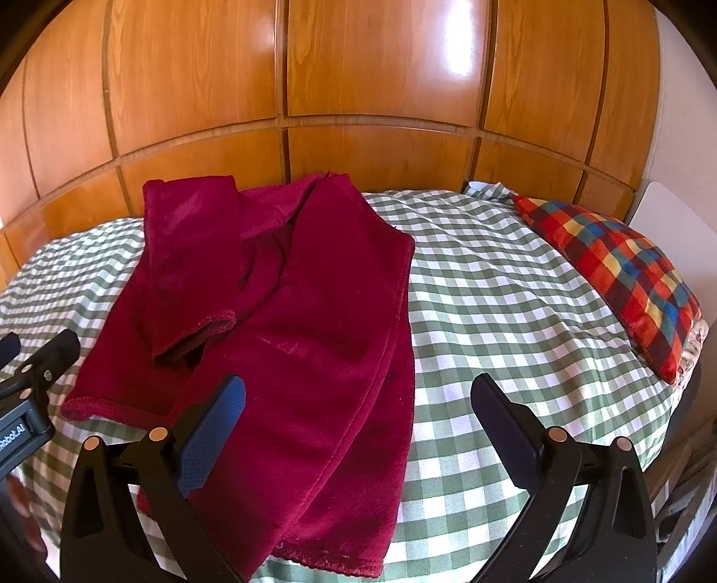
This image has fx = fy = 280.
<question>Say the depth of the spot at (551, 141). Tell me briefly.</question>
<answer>The range from the camera to the spot at (551, 141) is 0.460 metres.</answer>
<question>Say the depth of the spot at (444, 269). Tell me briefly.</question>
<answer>The range from the camera to the spot at (444, 269) is 0.324 metres.</answer>
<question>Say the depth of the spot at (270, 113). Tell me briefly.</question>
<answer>The range from the camera to the spot at (270, 113) is 0.395 metres.</answer>
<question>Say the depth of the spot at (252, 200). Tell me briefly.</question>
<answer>The range from the camera to the spot at (252, 200) is 0.294 metres.</answer>
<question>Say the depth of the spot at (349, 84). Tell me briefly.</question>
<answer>The range from the camera to the spot at (349, 84) is 0.377 metres.</answer>
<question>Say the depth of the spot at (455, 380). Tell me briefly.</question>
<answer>The range from the camera to the spot at (455, 380) is 0.210 metres.</answer>
